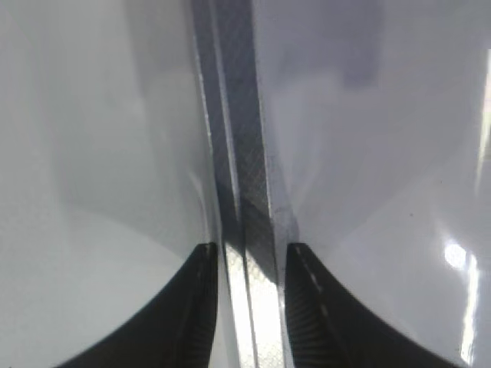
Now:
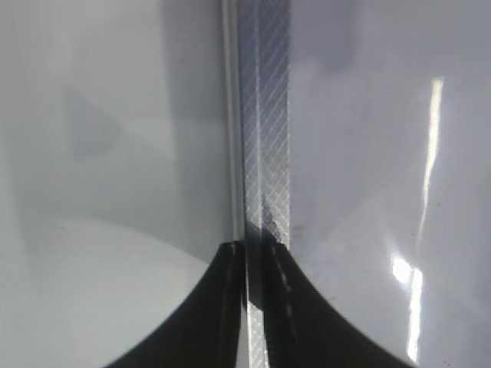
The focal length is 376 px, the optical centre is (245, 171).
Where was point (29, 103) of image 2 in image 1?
[12, 93]
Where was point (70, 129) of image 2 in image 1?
[53, 118]
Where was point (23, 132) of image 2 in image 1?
[9, 122]
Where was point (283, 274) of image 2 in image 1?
on the gripper
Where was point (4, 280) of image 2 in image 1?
[6, 262]
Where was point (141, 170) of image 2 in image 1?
[125, 155]
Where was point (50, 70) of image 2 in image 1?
[28, 61]
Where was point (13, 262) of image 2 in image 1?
[13, 245]
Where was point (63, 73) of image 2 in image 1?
[41, 62]
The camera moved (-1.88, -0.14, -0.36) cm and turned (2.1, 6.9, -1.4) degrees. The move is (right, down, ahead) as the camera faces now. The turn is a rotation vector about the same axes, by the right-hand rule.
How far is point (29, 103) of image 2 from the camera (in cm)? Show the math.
Match in image 1: (12, 93)
Lens distortion: small
Corrected for the turn = (12, 93) rotated by (-2.1, -6.9, 1.4) degrees = (-52, 94)
Parallax in x = -52 - 29 = -81 px
Pixels from centre = -52 - 245 = -297 px
Depth = (focal length · move right - pixels from centre · move ahead) / parallax = (376 · (-1.88) - (-297) · (-0.36)) / (-81) = (-706.88 - 106.92) / (-81) = -813.8 / (-81) = 10.0 cm
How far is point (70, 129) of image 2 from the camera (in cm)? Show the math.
Match in image 1: (53, 118)
Lens distortion: small
Corrected for the turn = (53, 118) rotated by (-2.1, -6.9, 1.4) degrees = (-6, 123)
Parallax in x = -6 - 70 = -76 px
Pixels from centre = -6 - 245 = -251 px
Depth = (focal length · move right - pixels from centre · move ahead) / parallax = (376 · (-1.88) - (-251) · (-0.36)) / (-76) = (-706.88 - 90.36) / (-76) = -797.24 / (-76) = 10.5 cm
